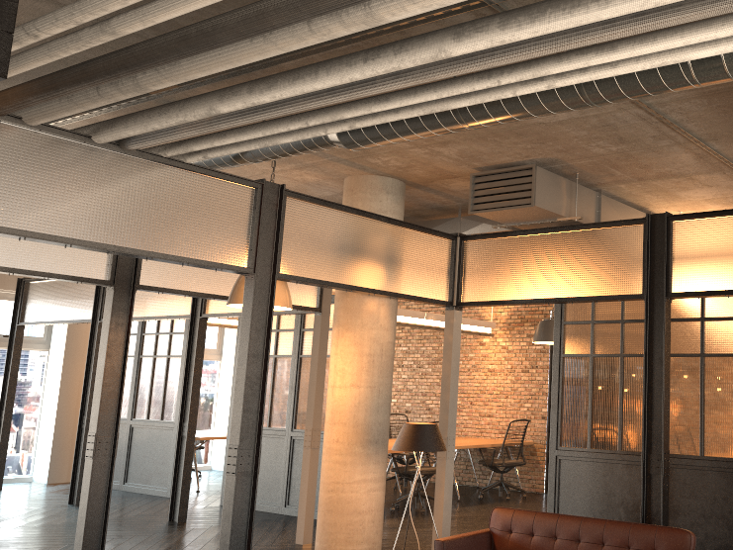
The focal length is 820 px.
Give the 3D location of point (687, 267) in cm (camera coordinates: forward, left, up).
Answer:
(554, -225, 5)

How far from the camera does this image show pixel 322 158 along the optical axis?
21.1 ft

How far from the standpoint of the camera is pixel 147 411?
12000 mm

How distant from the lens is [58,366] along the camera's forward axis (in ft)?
43.5

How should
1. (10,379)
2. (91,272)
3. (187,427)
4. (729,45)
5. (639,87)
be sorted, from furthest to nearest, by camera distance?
(10,379)
(187,427)
(91,272)
(639,87)
(729,45)

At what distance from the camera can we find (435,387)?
527 inches

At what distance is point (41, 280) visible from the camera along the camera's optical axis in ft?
40.0

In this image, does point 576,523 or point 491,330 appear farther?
point 491,330

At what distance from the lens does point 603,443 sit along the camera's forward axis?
699cm

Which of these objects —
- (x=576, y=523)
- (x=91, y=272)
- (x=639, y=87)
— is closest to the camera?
(x=639, y=87)

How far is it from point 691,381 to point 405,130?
3574mm

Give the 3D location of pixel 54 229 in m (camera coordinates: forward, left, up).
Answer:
(4.90, 1.57, 0.25)

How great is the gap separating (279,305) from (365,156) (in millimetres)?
1237

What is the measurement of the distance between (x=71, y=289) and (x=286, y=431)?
3577 mm

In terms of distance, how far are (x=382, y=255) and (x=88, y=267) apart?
2.11m

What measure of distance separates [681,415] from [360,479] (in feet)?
8.60

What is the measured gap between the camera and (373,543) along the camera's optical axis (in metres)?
6.49

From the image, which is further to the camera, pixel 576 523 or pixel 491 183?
pixel 491 183

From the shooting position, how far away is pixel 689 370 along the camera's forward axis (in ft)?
21.3

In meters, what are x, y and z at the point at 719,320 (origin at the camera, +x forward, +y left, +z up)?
(6.33, -2.86, -0.38)

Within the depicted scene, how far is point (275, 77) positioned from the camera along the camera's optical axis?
12.8 ft

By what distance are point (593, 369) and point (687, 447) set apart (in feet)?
3.72

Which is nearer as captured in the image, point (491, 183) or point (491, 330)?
point (491, 183)
